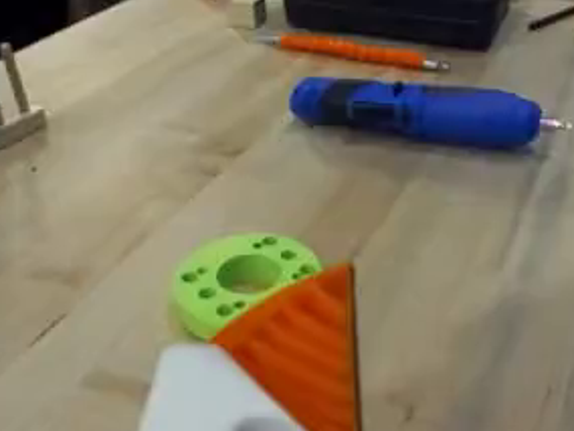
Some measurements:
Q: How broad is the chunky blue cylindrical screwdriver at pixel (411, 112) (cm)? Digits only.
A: 4.3
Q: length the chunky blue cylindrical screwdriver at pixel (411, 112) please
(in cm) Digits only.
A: 22.9
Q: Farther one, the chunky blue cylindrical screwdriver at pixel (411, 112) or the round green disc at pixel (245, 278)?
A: chunky blue cylindrical screwdriver
